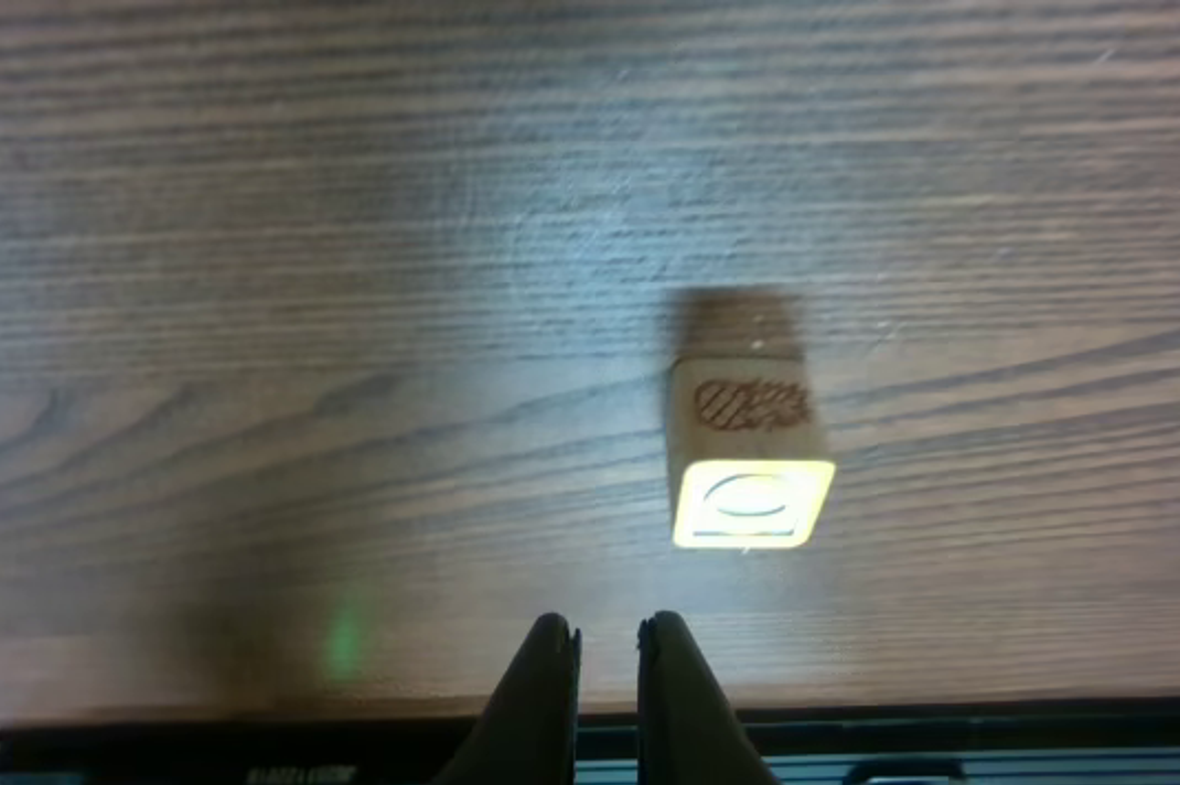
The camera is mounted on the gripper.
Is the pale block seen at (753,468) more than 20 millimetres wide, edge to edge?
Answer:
yes
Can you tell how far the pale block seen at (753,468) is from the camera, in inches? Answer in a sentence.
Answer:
From the viewpoint of this photo, the pale block seen at (753,468) is 5.5 inches away.
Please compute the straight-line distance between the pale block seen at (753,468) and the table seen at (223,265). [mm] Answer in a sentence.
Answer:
In the real scene, the pale block seen at (753,468) and the table seen at (223,265) are separated by 113 millimetres, point to point.
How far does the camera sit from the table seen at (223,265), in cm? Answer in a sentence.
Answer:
From the viewpoint of this photo, the table seen at (223,265) is 14.3 centimetres away.
